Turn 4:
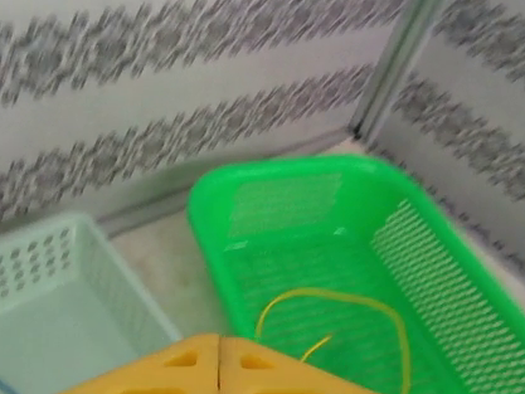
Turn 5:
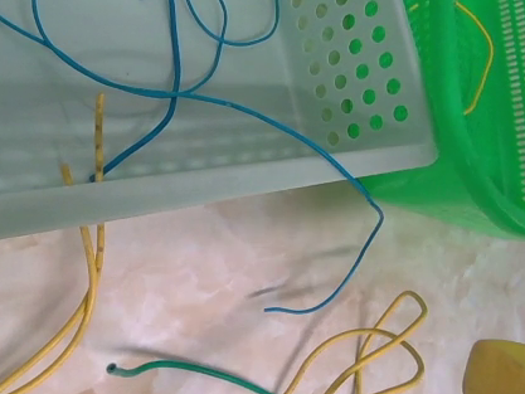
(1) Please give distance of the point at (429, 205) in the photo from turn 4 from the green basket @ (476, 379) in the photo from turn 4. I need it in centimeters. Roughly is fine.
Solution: About 17 cm apart.
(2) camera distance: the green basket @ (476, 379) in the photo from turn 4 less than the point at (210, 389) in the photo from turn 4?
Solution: No
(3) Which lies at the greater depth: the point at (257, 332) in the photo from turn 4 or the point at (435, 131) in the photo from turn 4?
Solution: The point at (435, 131) in the photo from turn 4 is the farther one.
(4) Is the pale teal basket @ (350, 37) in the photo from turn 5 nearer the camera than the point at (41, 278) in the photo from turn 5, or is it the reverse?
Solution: The point at (41, 278) in the photo from turn 5 is the nearer one.
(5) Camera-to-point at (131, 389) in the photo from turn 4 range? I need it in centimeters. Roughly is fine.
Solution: Roughly 7 cm.
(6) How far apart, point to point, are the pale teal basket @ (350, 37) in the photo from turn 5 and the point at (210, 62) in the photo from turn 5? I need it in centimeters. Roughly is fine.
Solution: Estimated: 8 cm.
